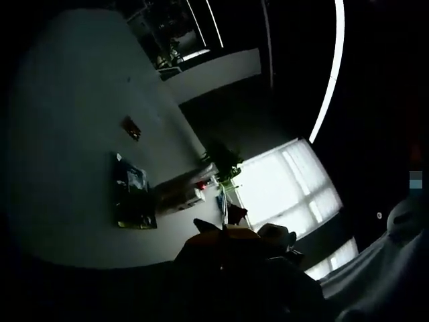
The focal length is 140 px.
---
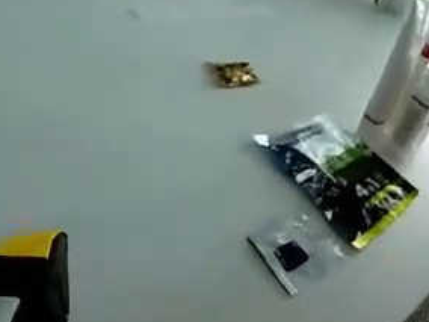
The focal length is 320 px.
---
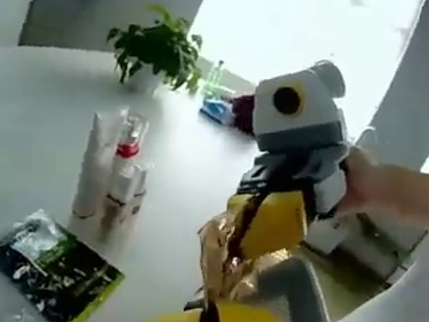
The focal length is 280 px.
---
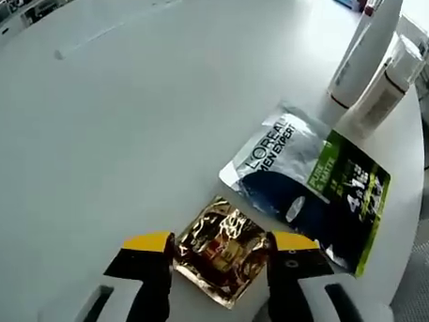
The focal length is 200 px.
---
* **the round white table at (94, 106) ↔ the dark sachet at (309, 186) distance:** 0.237 metres
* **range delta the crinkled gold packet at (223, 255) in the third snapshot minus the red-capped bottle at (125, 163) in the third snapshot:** -0.229 metres
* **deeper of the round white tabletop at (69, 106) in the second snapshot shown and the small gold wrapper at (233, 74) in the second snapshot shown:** the small gold wrapper
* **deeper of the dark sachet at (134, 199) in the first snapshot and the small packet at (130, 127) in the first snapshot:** the small packet
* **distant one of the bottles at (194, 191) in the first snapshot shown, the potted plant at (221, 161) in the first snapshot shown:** the potted plant
